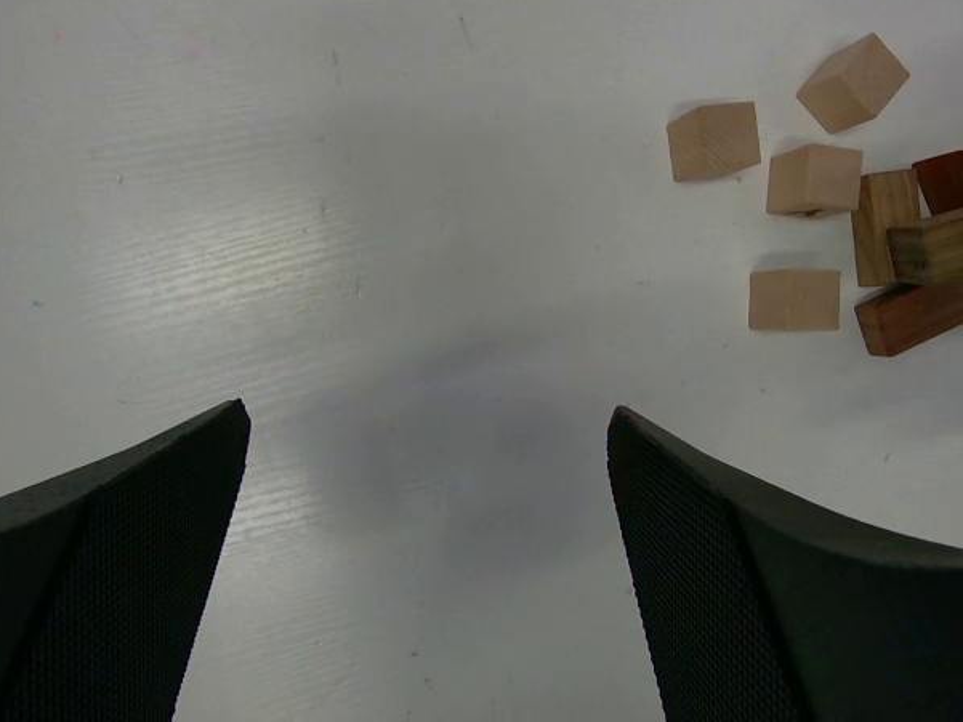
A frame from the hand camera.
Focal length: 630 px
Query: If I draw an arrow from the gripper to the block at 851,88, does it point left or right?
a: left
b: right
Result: b
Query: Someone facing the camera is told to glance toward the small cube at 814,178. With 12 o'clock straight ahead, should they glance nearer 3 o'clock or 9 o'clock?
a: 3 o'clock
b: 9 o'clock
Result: b
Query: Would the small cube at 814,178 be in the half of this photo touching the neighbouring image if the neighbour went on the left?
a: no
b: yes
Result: a
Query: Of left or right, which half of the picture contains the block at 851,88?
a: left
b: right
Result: b
